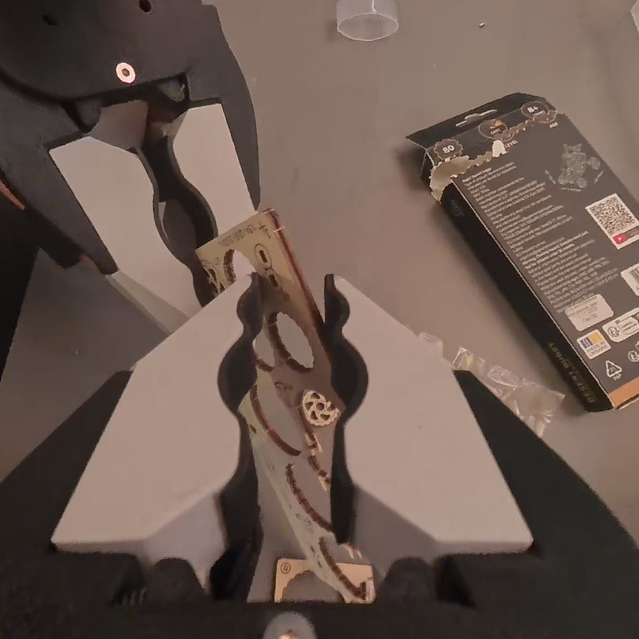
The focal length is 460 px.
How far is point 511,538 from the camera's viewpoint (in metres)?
0.065

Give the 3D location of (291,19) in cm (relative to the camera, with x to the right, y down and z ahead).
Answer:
(-2.2, -23.1, 35.5)

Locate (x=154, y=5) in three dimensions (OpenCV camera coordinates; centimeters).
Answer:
(-5.4, -10.1, 14.7)

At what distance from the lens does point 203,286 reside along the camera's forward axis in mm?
173

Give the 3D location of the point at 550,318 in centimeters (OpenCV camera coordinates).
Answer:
(12.7, -0.1, 26.2)

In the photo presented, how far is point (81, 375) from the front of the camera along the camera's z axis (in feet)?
0.847

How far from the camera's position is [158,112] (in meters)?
0.168

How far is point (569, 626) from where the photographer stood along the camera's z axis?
5.6cm

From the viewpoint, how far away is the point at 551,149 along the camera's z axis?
0.976ft

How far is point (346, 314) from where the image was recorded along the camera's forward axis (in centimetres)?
11.4

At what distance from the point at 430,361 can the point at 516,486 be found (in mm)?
32

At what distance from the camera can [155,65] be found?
0.148 m

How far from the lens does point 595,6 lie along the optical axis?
1.233 ft
